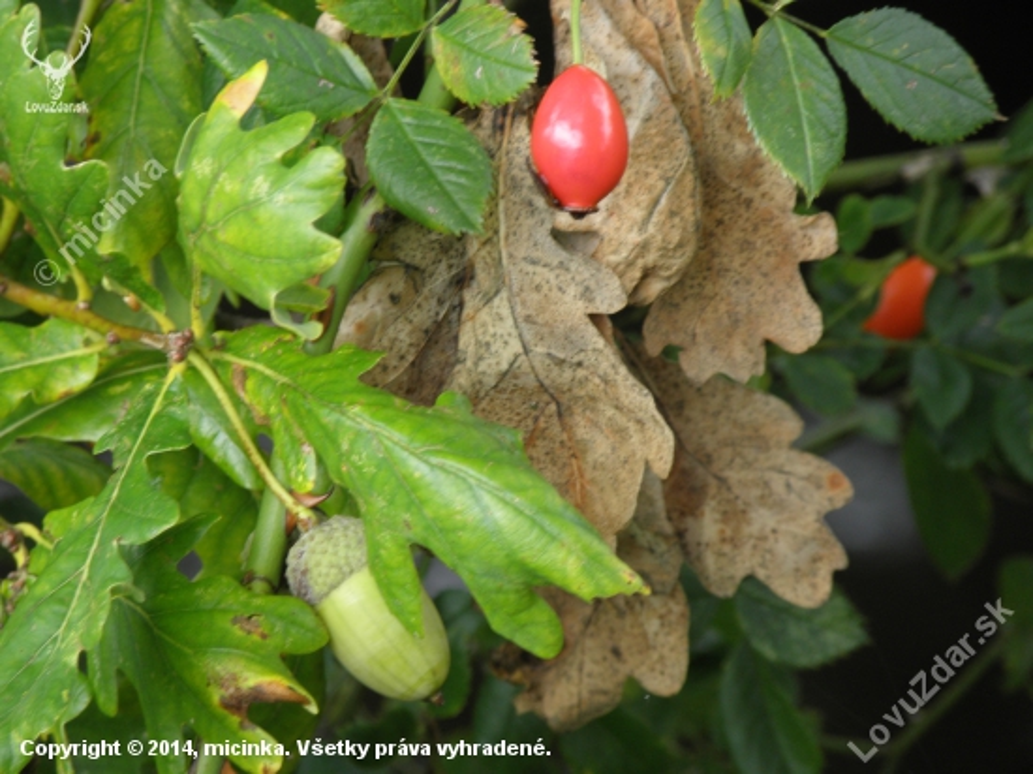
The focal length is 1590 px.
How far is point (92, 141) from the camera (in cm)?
25.2
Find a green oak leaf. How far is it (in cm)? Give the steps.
Pixel: (434, 487)
Edge pixels: (231, 337), (603, 596)
Size in pixels = √((603 − 231)² + (596 − 337)²) = 453 px
Physical size ≈ 6.1 cm
Distance = focal length × physical size ÷ size in pixels = 1590 × 6.1 ÷ 453 = 21.4 cm
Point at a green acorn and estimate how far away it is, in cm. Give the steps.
Pixel: (365, 615)
Edge pixels: (305, 534), (429, 696)
Size in pixels = √((429 − 305)² + (696 − 534)²) = 204 px
Physical size ≈ 2.9 cm
Distance = focal length × physical size ÷ size in pixels = 1590 × 2.9 ÷ 204 = 22.6 cm
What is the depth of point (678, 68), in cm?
23.6
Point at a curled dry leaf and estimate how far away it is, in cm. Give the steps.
Pixel: (517, 337)
Edge pixels: (408, 224), (633, 510)
Size in pixels = √((633 − 408)² + (510 − 224)²) = 364 px
Physical size ≈ 5.4 cm
Distance = focal length × physical size ÷ size in pixels = 1590 × 5.4 ÷ 364 = 23.6 cm
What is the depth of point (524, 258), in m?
0.24
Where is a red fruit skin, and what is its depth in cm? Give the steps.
Pixel: (579, 139)
Edge pixels: (579, 64), (579, 211)
Size in pixels = 211 − 64 = 147 px
Physical size ≈ 2.0 cm
Distance = focal length × physical size ÷ size in pixels = 1590 × 2.0 ÷ 147 = 21.6 cm
